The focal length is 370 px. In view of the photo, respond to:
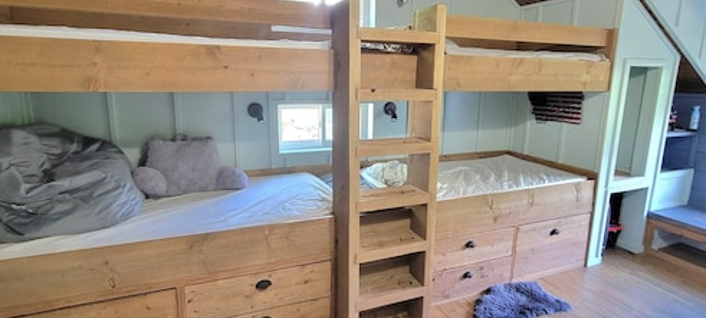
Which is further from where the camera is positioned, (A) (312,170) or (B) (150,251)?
(A) (312,170)

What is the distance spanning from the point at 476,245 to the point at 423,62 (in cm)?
126

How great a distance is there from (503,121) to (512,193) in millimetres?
1329

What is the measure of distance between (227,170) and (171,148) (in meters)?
0.37

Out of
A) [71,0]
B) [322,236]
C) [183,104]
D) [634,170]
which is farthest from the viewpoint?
[634,170]

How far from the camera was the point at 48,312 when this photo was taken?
5.32 ft

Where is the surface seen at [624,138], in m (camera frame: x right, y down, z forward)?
(2.31, -0.17, 3.07)

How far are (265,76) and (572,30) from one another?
2011 mm

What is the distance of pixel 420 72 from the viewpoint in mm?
1927

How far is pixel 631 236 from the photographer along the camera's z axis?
3.10m

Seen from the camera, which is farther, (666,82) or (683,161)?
(683,161)

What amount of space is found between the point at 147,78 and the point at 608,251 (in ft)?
11.8

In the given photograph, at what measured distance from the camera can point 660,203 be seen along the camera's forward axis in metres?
3.10

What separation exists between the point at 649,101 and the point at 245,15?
306 cm

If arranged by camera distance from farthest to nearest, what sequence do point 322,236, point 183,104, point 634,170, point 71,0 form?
point 634,170 → point 183,104 → point 322,236 → point 71,0

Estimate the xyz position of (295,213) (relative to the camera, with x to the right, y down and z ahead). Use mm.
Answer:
(-305, 290, 1987)

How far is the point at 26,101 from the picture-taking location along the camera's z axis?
2.14 m

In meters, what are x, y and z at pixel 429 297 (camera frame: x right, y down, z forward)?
(0.43, 0.78, 2.10)

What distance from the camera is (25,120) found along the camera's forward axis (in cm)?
214

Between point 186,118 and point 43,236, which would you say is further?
point 186,118

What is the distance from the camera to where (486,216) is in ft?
7.80

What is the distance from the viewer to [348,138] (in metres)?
1.76

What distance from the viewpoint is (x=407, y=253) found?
2.08 m
